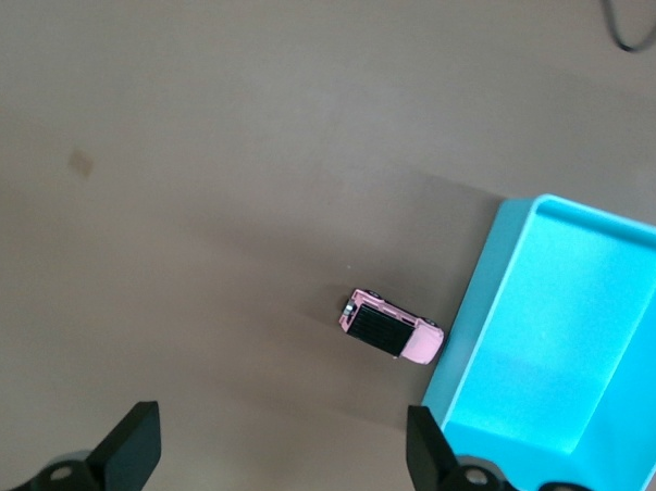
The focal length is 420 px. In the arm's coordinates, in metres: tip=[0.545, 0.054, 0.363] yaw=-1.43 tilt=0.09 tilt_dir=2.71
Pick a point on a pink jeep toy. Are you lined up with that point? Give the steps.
Pink jeep toy: at (412, 337)
Going straight down, the gripper lands at: (316, 254)
Gap right in the image ≈ 0.113 m
Gap up in the image ≈ -0.091 m
Image right, in the arm's axes = (cos(yaw), sin(yaw)) = (cos(-1.43), sin(-1.43)) = (0.140, -0.990)
Image up, in the arm's axes = (-sin(yaw), cos(yaw)) = (0.990, 0.140)
Move = gap right × image right + gap up × image up = 0.113 × (0.140, -0.990) + (-0.091) × (0.990, 0.140) = (-0.074, -0.125) m
Goal = tip + move = (0.545, 0.054) + (-0.074, -0.125) = (0.471, -0.071) m
Length of the move = √((-0.074)² + (-0.125)²) = 0.145 m
Lined up (within 0.02 m)? 0.145 ≥ 0.02, so no
